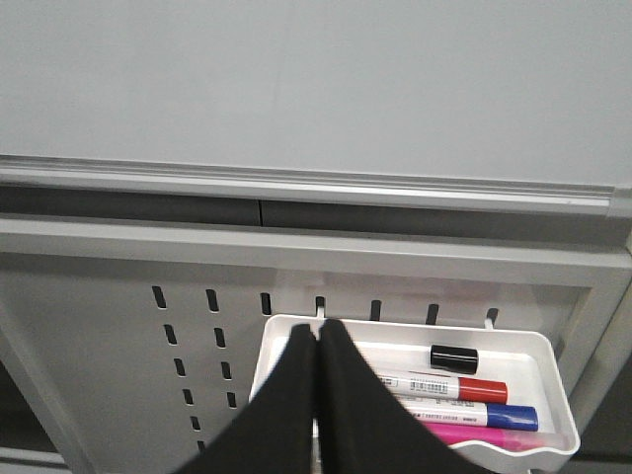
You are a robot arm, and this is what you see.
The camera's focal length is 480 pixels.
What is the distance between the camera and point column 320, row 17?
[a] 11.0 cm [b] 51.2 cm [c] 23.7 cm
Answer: [c] 23.7 cm
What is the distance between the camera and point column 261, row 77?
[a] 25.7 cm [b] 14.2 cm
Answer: [a] 25.7 cm
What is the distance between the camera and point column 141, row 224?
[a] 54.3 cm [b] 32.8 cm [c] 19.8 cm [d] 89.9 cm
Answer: [b] 32.8 cm
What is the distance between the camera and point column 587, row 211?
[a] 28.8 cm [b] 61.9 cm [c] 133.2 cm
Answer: [a] 28.8 cm
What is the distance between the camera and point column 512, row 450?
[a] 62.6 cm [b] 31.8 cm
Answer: [b] 31.8 cm
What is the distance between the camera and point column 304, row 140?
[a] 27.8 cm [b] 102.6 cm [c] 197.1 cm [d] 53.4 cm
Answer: [a] 27.8 cm
